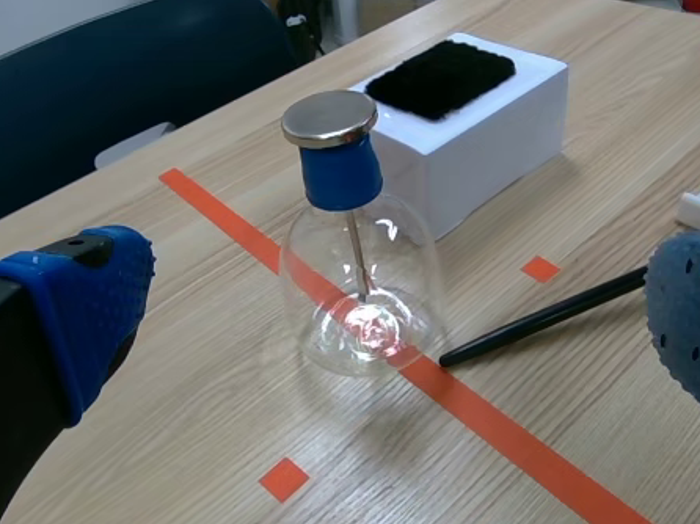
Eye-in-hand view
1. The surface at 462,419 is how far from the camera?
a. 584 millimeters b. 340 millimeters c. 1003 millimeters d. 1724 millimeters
b
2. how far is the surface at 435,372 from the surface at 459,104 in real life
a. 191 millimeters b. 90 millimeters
a
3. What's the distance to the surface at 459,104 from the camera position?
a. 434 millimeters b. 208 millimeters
a
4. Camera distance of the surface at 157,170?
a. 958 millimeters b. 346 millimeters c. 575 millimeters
c
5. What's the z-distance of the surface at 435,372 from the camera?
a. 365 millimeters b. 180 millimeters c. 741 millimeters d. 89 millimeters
a
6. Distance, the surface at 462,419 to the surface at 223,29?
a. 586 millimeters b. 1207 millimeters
a
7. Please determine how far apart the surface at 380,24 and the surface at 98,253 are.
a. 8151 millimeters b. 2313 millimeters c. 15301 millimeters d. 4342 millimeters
b
